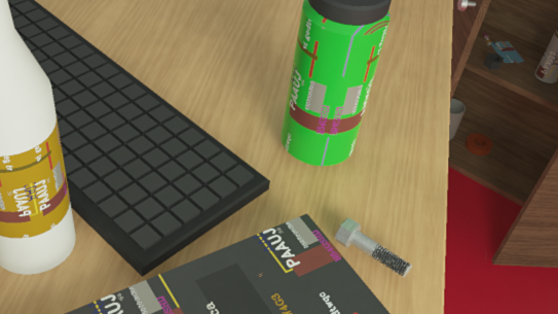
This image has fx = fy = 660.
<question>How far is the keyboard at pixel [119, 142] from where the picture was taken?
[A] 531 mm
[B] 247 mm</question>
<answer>[A] 531 mm</answer>
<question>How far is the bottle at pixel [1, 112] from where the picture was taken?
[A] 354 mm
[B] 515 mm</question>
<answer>[A] 354 mm</answer>
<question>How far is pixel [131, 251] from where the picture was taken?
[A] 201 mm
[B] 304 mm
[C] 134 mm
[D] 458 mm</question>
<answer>[D] 458 mm</answer>
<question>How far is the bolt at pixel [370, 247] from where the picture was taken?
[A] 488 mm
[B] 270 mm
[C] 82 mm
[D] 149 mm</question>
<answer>[A] 488 mm</answer>
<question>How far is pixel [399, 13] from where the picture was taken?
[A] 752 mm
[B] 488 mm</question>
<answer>[A] 752 mm</answer>
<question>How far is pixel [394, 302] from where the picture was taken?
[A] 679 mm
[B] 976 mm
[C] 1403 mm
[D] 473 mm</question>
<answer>[D] 473 mm</answer>
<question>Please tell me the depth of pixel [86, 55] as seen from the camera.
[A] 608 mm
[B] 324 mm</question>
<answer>[A] 608 mm</answer>
